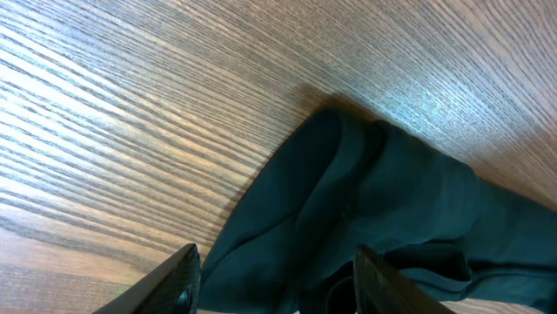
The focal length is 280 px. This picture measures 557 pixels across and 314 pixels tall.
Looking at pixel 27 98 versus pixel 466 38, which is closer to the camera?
pixel 27 98

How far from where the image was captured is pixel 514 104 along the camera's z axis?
0.666ft

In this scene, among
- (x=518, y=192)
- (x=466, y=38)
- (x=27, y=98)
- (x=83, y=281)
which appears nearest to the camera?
(x=27, y=98)

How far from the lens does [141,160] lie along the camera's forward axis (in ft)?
0.54

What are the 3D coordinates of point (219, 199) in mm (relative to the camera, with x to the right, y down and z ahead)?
(-40, 28, 191)

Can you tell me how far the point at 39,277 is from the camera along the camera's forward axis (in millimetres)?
193

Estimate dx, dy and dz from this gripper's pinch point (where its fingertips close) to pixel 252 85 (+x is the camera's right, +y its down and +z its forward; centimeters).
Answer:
(-1.4, -7.3, 6.0)

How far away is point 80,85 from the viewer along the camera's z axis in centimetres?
13.7

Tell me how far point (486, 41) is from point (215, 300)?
0.859 feet

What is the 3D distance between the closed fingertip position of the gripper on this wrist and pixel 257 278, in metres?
0.14

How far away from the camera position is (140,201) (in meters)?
0.18

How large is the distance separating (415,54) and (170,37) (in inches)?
5.38

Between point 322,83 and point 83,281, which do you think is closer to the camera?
point 322,83

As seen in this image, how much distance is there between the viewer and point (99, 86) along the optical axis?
139mm

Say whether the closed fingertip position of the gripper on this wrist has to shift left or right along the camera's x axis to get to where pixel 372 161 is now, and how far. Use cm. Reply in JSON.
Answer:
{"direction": "right", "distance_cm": 5.9}

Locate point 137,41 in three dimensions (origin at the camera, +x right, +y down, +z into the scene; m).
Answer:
(-0.067, -0.055, 0.132)

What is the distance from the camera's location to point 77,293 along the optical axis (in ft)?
0.68

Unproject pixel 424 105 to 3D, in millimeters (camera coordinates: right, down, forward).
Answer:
(96, -35, 186)

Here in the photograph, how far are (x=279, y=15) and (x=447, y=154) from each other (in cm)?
16.4

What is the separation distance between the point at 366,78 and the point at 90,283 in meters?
0.24

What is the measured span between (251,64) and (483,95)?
161 mm

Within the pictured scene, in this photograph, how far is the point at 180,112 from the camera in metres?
0.15

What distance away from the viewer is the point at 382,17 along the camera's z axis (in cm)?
15.1

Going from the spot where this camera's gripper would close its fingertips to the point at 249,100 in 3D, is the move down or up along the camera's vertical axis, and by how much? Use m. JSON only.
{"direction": "up", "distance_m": 0.066}

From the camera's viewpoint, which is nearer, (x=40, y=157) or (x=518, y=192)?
(x=40, y=157)

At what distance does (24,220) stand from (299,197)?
6.63 inches

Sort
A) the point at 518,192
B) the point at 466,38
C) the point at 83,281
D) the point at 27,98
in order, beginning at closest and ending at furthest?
the point at 27,98
the point at 466,38
the point at 83,281
the point at 518,192
